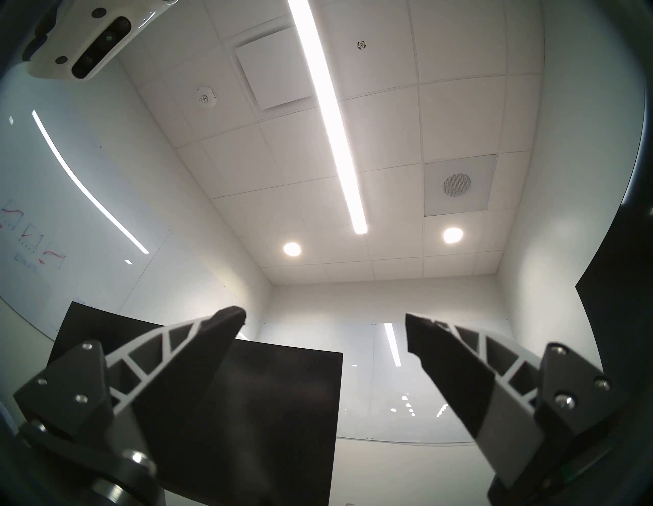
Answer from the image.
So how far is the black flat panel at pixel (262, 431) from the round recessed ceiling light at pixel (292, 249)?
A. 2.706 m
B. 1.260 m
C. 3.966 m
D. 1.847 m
A. 2.706 m
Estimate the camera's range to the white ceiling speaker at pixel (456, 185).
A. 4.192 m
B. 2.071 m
B. 2.071 m
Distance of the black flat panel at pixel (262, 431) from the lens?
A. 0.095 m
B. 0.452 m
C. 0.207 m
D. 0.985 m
B. 0.452 m
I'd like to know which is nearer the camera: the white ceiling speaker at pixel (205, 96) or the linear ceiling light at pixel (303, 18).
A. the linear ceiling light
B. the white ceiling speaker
A. the linear ceiling light
